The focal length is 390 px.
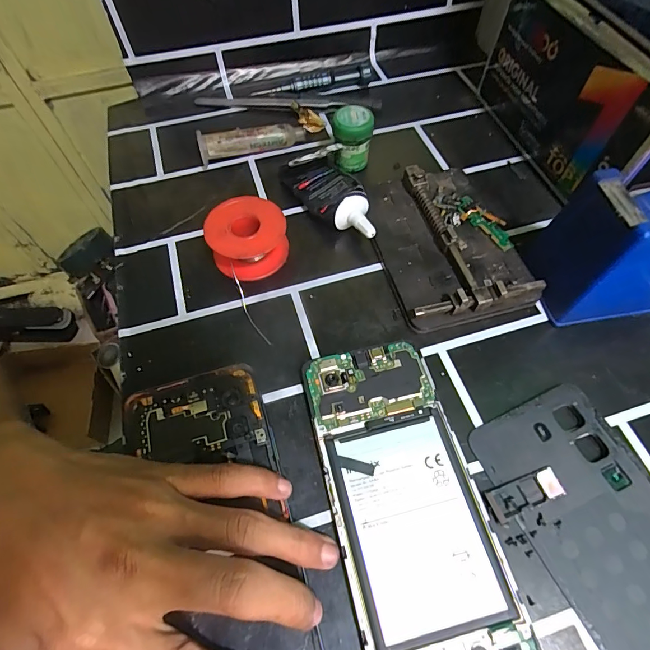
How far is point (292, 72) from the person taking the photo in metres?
0.39

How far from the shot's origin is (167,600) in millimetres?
145

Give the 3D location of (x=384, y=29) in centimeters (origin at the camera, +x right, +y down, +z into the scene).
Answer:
(5.8, -29.0, 38.7)

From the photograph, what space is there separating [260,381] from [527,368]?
0.16 metres

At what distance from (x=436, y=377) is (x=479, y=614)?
0.11 meters

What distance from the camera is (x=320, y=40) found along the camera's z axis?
1.251 feet

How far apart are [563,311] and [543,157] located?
0.473ft

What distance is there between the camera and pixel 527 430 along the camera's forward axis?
0.21 m

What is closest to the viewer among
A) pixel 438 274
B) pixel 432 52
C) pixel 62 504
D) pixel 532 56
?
pixel 62 504

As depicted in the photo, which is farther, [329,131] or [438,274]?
[329,131]

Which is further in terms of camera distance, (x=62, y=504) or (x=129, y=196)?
(x=129, y=196)

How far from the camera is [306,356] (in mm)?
239

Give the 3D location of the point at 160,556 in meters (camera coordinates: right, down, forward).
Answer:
(-0.063, 0.089, 0.147)

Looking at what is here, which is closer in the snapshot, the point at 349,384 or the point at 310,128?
the point at 349,384

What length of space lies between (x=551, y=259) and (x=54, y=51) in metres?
0.98

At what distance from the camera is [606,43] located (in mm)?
245

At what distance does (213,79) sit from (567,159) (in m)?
0.32

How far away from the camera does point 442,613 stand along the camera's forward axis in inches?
6.68

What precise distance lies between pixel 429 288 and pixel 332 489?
0.460 feet

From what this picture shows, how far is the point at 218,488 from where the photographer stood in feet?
0.58

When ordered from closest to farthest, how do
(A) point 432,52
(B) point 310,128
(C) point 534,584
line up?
(C) point 534,584 → (B) point 310,128 → (A) point 432,52

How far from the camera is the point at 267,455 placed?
21.0 cm

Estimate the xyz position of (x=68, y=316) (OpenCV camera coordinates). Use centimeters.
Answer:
(-73.7, -2.2, 110.6)
